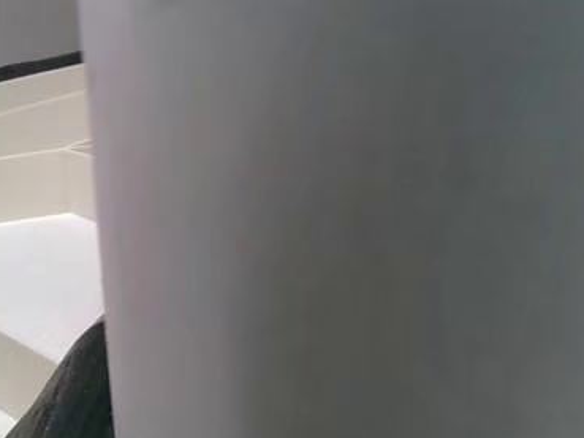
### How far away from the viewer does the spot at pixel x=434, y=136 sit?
The camera is 4.6 centimeters from the spot at pixel x=434, y=136.

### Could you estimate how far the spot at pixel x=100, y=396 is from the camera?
It's roughly 6.2 centimeters from the lens.

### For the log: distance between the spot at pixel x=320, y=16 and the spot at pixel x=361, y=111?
My estimate is 0.7 centimeters.

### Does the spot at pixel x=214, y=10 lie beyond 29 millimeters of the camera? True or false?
True.

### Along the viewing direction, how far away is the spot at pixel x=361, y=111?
4.6 centimeters from the camera.

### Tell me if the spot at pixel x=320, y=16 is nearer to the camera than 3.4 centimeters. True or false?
False.

